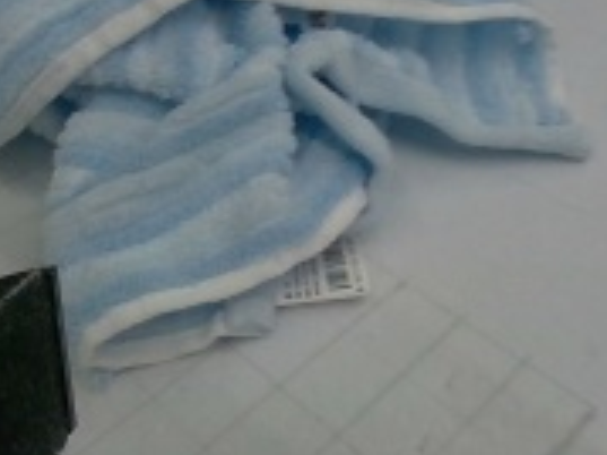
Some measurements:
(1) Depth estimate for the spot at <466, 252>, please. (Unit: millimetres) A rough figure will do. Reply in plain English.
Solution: Approximately 211 mm.
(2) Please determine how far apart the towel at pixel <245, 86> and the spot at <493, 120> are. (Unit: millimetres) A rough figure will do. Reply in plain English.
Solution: It comes to 90 mm.
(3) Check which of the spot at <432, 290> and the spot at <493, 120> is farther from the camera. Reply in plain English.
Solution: The spot at <493, 120> sits farther back.
